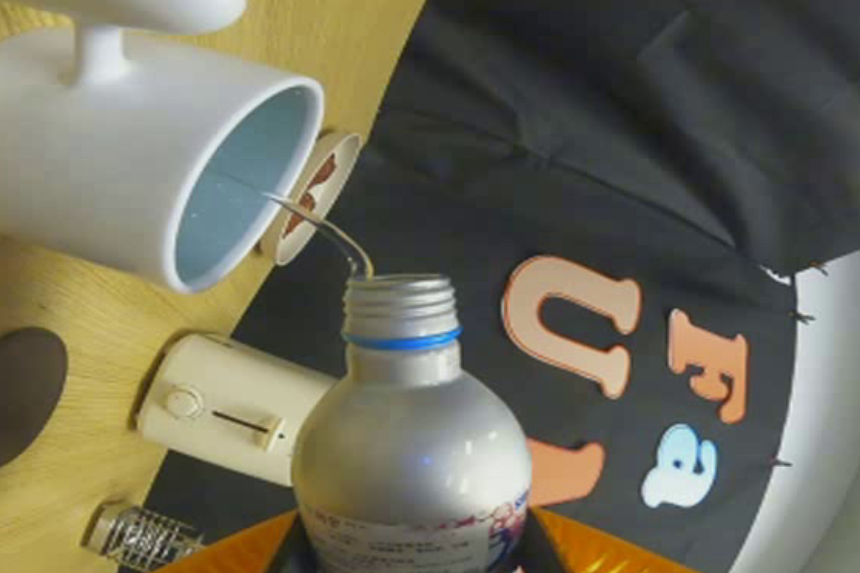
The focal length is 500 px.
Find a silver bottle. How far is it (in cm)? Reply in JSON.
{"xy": [413, 467], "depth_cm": 10.6}
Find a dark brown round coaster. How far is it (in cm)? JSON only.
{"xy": [2, 398], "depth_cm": 17.9}
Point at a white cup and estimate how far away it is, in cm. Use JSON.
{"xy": [105, 144], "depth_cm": 7.8}
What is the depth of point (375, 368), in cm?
11.5
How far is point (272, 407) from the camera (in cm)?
41.1
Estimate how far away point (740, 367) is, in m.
0.762
